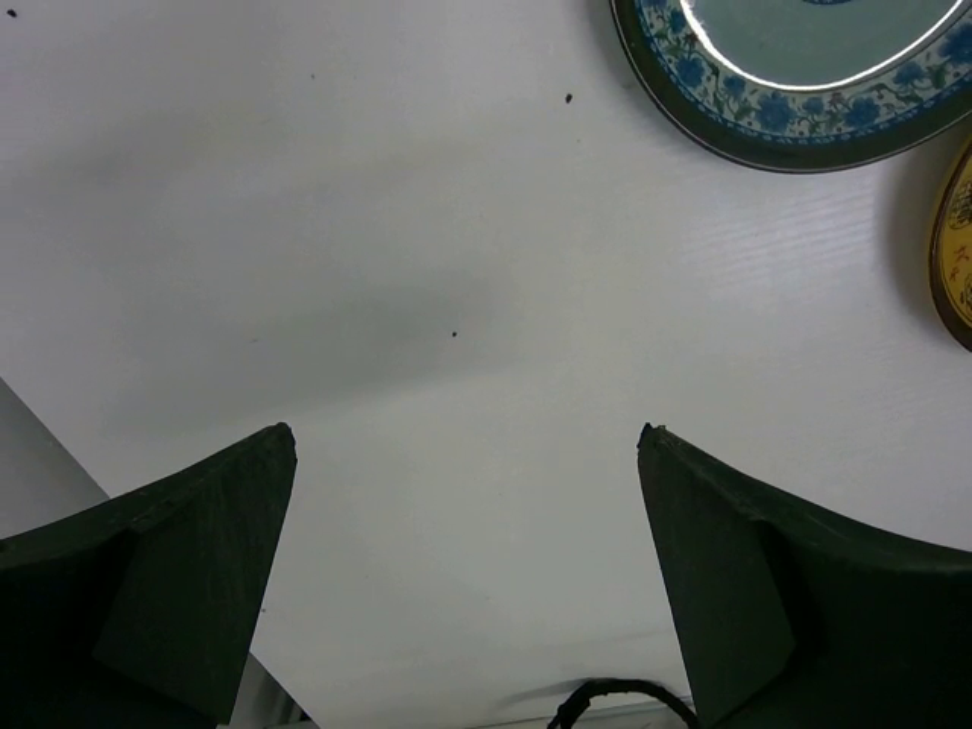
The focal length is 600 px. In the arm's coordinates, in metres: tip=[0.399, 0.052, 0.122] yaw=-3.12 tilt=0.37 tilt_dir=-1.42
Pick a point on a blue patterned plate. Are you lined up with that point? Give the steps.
Blue patterned plate: pixel (781, 84)
Going straight down, the gripper lands at: (487, 279)
Gap right in the image ≈ 0.102 m
Gap up in the image ≈ 0.075 m
Image right, in the arm's axes = (cos(yaw), sin(yaw)) = (cos(-3.12), sin(-3.12)) = (-1.000, -0.022)
Image up, in the arm's axes = (-sin(yaw), cos(yaw)) = (0.022, -1.000)
Move = gap right · image right + gap up · image up = 0.102 · (-1.000, -0.022) + 0.075 · (0.022, -1.000) = (-0.100, -0.077) m
Target = tip + move = (0.399, 0.052) + (-0.100, -0.077) = (0.299, -0.025) m
Distance to move = √((-0.100)² + (-0.077)²) = 0.126 m
Lined up (within 0.02 m)? 0.126 ≥ 0.02, so no
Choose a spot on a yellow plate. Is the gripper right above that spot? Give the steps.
Yellow plate: pixel (946, 287)
Going straight down, the gripper lands at: (487, 279)
Gap right in the image ≈ 0.183 m
Gap up in the image ≈ 0.001 m
Image right, in the arm's axes = (cos(yaw), sin(yaw)) = (cos(-3.12), sin(-3.12)) = (-1.000, -0.022)
Image up, in the arm's axes = (-sin(yaw), cos(yaw)) = (0.022, -1.000)
Move = gap right · image right + gap up · image up = 0.183 · (-1.000, -0.022) + 0.001 · (0.022, -1.000) = (-0.183, -0.005) m
Target = tip + move = (0.399, 0.052) + (-0.183, -0.005) = (0.216, 0.047) m
Distance to move = √((-0.183)² + (-0.005)²) = 0.183 m
Lined up (within 0.02 m)? 0.183 ≥ 0.02, so no
